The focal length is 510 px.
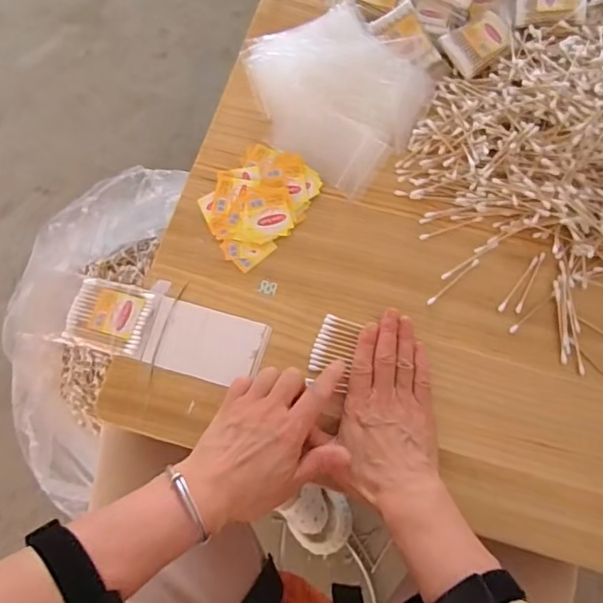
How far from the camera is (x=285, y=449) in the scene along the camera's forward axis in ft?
1.305

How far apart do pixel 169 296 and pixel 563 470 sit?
0.383 metres

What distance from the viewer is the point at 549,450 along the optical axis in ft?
1.468

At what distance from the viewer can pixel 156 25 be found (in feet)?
3.625

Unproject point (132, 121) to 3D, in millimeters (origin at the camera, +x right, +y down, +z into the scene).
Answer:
(-374, -405, 1115)

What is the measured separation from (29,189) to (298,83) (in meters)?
0.833

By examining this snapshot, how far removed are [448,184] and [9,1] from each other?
1.210m

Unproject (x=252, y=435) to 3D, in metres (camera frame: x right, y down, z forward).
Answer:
(-0.037, 0.101, 0.399)

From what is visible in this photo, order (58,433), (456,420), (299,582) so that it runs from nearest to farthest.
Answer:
(456,420) < (299,582) < (58,433)

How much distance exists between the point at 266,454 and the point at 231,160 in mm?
287

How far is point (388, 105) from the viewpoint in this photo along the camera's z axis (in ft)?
1.630

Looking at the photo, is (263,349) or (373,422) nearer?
(373,422)

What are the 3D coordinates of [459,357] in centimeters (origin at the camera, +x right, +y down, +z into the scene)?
(14.7, 5.1, 46.8)

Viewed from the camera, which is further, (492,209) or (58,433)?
(58,433)

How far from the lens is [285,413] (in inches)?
16.04

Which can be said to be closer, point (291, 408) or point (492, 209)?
point (291, 408)

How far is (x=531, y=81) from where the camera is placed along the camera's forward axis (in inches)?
18.93

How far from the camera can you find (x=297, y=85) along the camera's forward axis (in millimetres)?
491

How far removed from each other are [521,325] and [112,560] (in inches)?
14.88

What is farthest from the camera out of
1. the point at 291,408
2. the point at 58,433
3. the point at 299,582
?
the point at 58,433

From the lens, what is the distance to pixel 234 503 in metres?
0.378

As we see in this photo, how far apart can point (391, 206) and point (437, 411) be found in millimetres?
200

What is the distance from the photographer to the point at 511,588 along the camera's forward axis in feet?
1.128
